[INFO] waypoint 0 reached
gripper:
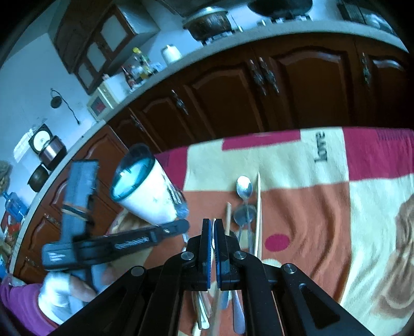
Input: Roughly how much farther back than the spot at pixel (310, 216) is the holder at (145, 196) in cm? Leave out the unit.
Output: 6.1
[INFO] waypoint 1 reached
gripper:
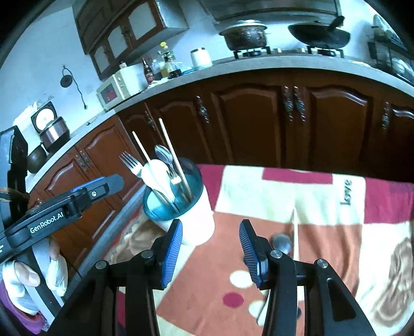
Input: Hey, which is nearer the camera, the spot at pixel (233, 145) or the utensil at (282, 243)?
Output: utensil at (282, 243)
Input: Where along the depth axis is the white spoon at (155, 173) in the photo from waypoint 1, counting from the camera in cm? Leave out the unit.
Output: 29.1
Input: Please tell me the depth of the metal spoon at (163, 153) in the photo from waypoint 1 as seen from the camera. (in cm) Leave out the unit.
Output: 28.4
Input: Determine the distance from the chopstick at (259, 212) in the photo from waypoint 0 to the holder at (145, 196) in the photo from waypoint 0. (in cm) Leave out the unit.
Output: 18.8
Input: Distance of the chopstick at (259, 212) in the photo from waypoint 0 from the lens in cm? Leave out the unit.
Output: 23.8
